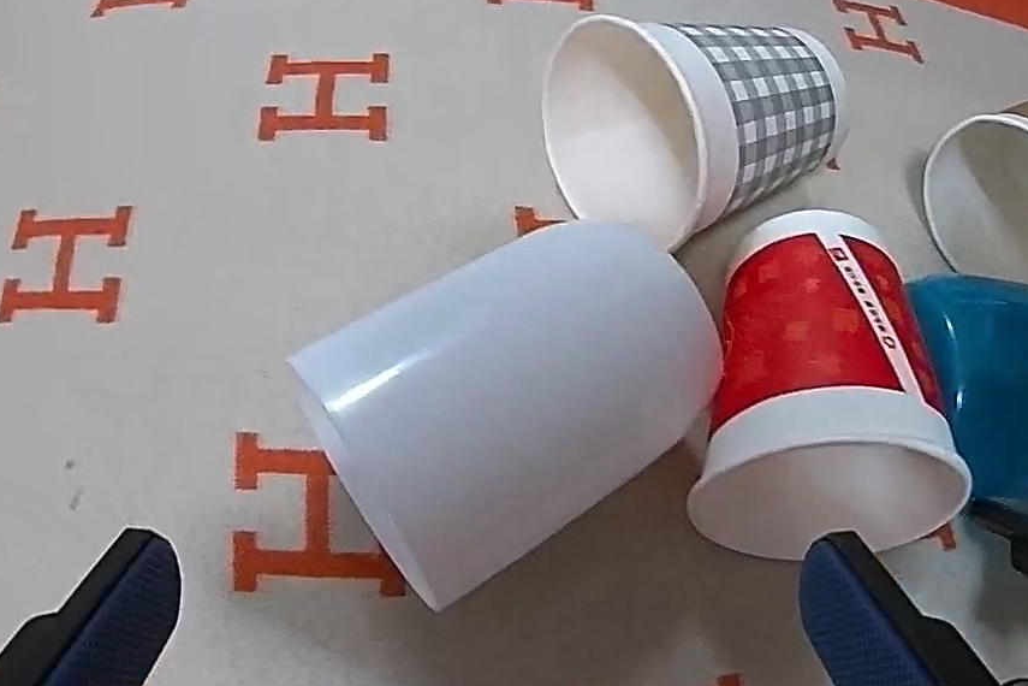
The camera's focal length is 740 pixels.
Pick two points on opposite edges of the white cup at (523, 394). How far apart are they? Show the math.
True span: about 6.2 cm
Opposite edges: (446, 275), (595, 504)
Span in the image = sqrt((595 - 446)^2 + (504 - 275)^2) = 273 px
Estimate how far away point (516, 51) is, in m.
0.270
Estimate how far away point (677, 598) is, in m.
0.185
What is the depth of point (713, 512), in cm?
17.6
